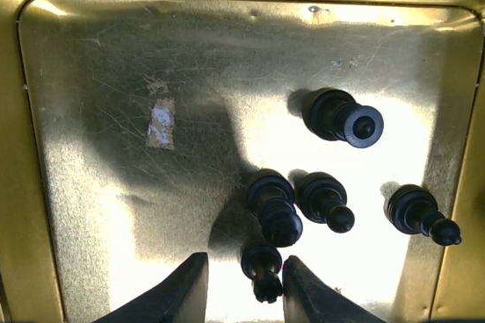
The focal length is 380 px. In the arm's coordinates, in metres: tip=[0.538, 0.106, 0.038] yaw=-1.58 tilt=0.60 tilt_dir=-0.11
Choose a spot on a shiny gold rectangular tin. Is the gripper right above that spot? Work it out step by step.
Shiny gold rectangular tin: pixel (92, 205)
Spot straight below the gripper: (240, 248)
Offset right in the image ≈ -0.060 m
Offset up in the image ≈ 0.020 m
Image right, in the arm's axes = (cos(yaw), sin(yaw)) = (cos(-1.58), sin(-1.58)) = (-0.009, -1.000)
Image up, in the arm's axes = (-sin(yaw), cos(yaw)) = (1.000, -0.009)
Move = offset right × image right + offset up × image up = -0.060 × (-0.009, -1.000) + 0.020 × (1.000, -0.009) = (0.021, 0.060) m
New position = tip + move = (0.538, 0.106) + (0.021, 0.060) = (0.559, 0.166) m
Length of the move = √(0.021² + 0.060²) = 0.064 m
Lined up (within 0.02 m)? 0.064 ≥ 0.02, so no
